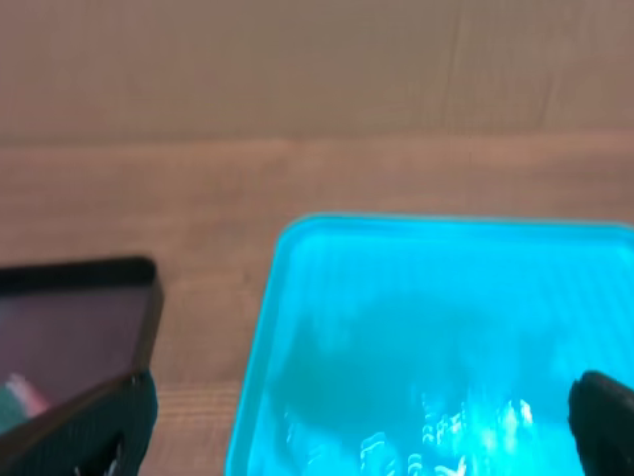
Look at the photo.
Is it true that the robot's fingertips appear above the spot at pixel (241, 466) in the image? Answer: yes
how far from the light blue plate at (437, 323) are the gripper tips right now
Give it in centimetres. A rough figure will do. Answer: 32 cm
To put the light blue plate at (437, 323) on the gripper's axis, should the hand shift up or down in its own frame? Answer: down
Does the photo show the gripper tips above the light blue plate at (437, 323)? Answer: no
